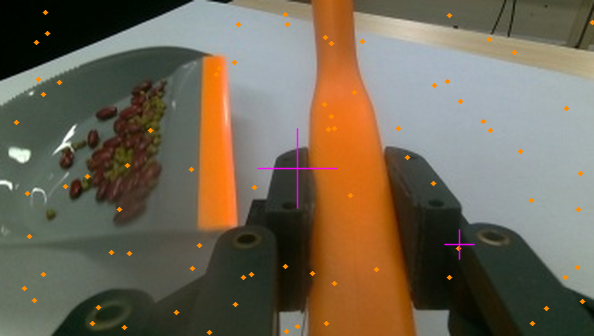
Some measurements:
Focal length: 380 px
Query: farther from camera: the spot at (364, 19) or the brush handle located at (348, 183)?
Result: the spot at (364, 19)
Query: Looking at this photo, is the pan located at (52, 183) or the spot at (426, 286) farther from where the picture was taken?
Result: the pan located at (52, 183)
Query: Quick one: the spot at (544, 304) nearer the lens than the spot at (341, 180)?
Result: yes
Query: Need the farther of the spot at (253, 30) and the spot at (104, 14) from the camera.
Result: the spot at (104, 14)
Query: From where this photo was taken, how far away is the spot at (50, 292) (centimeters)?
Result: around 20.4 centimetres
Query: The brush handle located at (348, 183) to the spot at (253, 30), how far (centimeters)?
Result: around 40.2 centimetres
